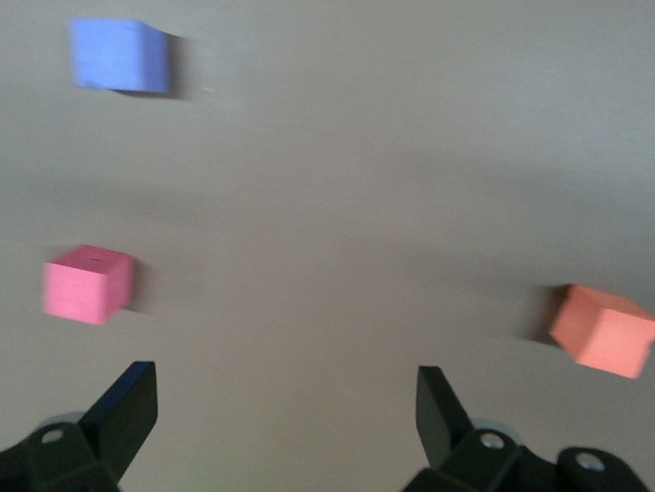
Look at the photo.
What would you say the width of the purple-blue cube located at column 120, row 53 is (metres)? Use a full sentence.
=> The real-world width of the purple-blue cube located at column 120, row 53 is close to 0.058 m.
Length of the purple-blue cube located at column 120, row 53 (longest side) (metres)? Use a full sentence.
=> Physically, the purple-blue cube located at column 120, row 53 is about 0.083 m in length.
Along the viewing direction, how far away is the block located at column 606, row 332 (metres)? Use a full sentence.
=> In camera coordinates, the block located at column 606, row 332 has a depth of 0.423 m.
